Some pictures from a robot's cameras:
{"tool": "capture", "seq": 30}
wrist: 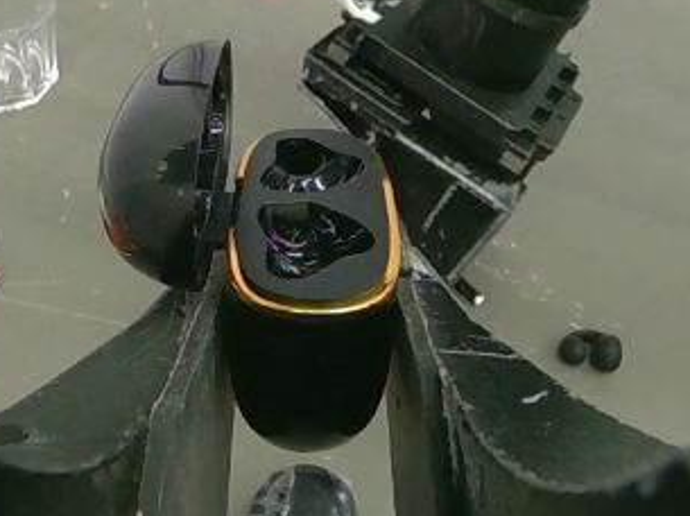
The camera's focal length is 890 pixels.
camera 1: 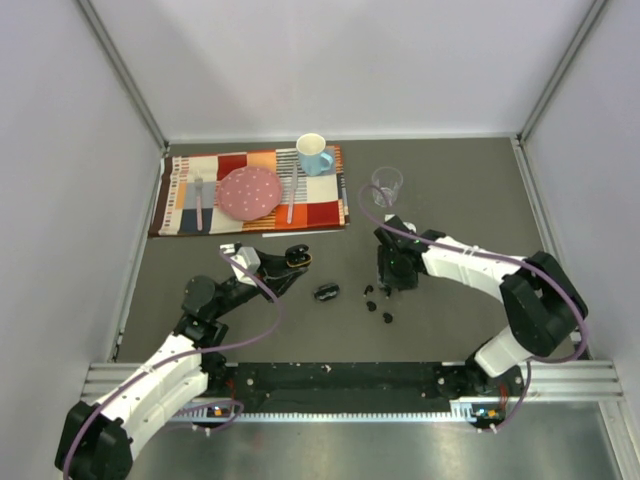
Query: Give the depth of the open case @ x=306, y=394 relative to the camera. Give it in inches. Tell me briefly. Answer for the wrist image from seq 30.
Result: 4.8 inches.
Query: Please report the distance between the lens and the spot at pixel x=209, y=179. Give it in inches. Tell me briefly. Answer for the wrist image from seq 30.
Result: Depth: 4.4 inches.
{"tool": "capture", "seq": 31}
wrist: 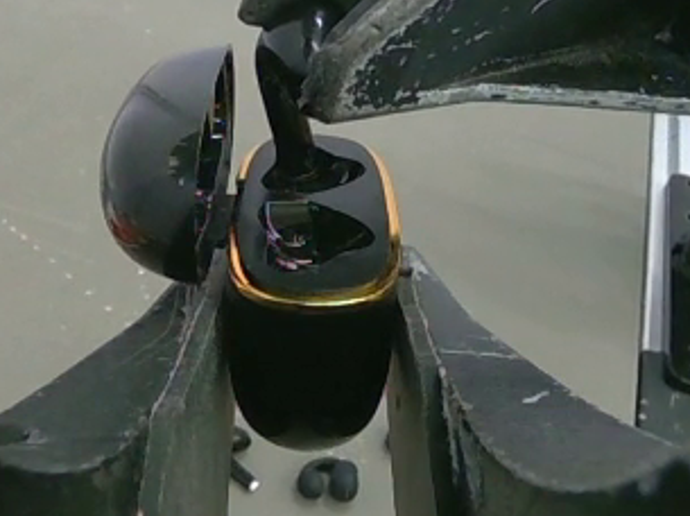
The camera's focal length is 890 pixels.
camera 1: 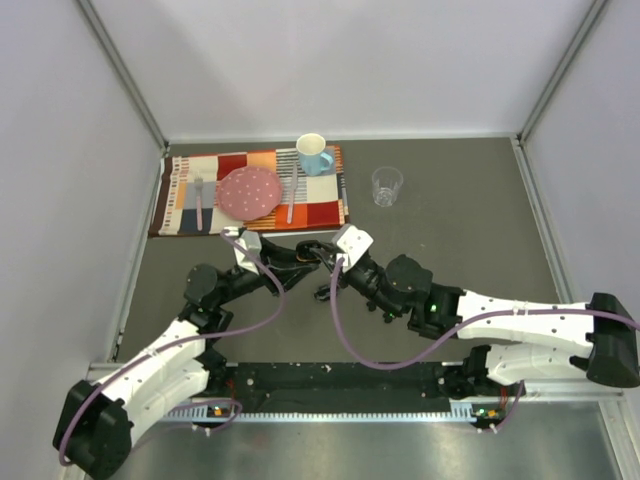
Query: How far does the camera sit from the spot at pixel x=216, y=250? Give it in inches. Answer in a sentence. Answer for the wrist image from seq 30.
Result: The camera is 4.7 inches from the spot at pixel x=216, y=250.
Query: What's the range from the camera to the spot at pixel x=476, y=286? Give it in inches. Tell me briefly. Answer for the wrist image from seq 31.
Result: Estimated at 20.6 inches.
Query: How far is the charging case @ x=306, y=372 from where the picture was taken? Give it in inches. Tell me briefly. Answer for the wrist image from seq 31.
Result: About 4.6 inches.
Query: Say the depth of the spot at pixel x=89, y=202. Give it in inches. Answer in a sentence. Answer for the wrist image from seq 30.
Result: That's 17.9 inches.
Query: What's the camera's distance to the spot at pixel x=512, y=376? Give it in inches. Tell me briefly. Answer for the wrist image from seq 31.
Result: Roughly 3.7 inches.
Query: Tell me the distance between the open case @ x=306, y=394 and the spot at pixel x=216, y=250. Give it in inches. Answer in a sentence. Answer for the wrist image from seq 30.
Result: The distance is about 0.9 inches.
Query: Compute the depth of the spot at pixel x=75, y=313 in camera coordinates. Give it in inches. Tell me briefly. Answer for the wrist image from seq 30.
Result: Roughly 16.0 inches.
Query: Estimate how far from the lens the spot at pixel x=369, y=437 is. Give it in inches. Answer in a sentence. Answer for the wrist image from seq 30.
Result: I'd estimate 14.8 inches.
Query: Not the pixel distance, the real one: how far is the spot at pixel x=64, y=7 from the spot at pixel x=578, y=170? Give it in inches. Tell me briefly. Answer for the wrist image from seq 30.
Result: Around 13.9 inches.
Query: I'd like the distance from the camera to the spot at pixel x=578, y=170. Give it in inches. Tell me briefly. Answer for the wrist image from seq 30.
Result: About 19.7 inches from the camera.
